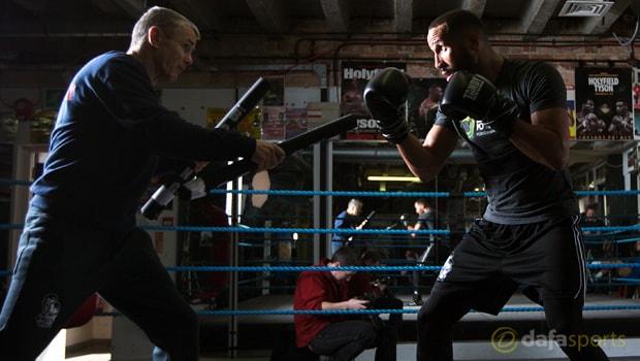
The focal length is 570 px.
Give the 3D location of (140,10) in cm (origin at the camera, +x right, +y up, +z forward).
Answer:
(-144, 137, 460)

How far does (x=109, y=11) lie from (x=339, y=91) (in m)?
2.37

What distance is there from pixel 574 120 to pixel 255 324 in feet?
12.1

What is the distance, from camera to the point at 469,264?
1.75m

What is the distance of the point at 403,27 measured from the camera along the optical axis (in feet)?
18.8

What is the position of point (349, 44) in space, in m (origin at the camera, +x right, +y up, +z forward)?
(0.30, 1.40, 5.88)

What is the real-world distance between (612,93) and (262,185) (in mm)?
3613

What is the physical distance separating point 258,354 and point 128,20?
3.43 m

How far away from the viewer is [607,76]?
576 cm

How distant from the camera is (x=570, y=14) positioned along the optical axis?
16.9 ft

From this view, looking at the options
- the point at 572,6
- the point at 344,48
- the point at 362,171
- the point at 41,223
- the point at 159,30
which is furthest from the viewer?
the point at 362,171

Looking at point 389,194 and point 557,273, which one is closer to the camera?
point 557,273

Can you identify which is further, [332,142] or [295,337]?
[332,142]

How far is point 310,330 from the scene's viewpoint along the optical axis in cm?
333

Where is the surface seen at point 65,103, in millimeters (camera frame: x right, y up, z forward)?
(-670, 202, 1502)

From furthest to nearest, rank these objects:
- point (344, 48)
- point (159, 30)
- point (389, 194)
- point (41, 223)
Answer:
point (344, 48), point (389, 194), point (159, 30), point (41, 223)

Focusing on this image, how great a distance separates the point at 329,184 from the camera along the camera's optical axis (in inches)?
218

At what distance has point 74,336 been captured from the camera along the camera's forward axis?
4.84 meters

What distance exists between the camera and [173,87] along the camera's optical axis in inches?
223

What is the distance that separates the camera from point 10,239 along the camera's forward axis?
223 inches

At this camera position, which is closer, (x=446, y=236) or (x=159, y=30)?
(x=159, y=30)

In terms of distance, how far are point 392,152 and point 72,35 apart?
135 inches

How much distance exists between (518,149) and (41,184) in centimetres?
130
